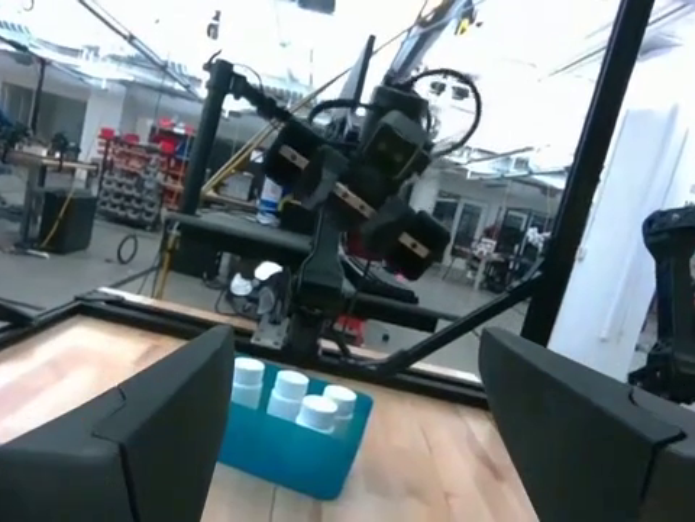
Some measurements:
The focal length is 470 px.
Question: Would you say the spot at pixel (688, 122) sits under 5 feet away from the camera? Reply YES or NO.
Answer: NO

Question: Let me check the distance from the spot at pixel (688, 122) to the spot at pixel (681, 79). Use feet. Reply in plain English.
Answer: About 1.0 feet apart.

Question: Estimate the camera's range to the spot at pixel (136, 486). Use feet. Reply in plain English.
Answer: About 0.2 feet from the camera.

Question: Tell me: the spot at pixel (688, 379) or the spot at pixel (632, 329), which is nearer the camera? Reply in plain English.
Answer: The spot at pixel (688, 379) is closest.

